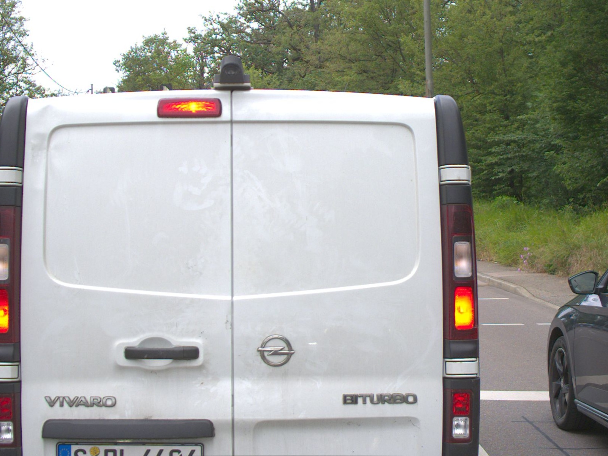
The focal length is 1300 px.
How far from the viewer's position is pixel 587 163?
35.1m

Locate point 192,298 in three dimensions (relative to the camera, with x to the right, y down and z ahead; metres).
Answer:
(-0.39, 0.25, 4.58)

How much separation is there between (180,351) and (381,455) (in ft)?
2.64

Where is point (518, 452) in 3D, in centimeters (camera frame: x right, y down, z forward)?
(132, 137, 804)

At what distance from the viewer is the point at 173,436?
460cm

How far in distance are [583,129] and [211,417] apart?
3052cm

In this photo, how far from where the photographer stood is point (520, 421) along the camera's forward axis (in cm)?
923

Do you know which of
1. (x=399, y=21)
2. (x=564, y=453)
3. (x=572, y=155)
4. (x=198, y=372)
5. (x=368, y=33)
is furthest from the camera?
(x=368, y=33)

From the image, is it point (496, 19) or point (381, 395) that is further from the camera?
point (496, 19)

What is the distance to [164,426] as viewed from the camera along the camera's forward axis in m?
4.39

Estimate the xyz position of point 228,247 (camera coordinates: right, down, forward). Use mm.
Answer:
(-267, 67, 4629)

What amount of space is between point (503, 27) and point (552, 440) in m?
33.9

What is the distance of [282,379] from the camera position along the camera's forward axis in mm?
4635

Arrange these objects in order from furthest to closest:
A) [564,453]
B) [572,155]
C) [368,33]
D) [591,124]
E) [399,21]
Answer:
[368,33]
[399,21]
[572,155]
[591,124]
[564,453]

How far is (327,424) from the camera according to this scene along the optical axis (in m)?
4.63

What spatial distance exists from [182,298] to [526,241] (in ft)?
75.7

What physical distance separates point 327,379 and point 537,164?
119 feet

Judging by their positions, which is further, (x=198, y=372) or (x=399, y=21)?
(x=399, y=21)

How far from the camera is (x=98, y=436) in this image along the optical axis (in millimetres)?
4584

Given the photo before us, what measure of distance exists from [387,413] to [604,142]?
3141cm

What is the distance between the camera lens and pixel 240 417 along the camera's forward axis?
4.54 meters

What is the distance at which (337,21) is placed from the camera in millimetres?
77414

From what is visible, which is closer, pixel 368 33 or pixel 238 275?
pixel 238 275
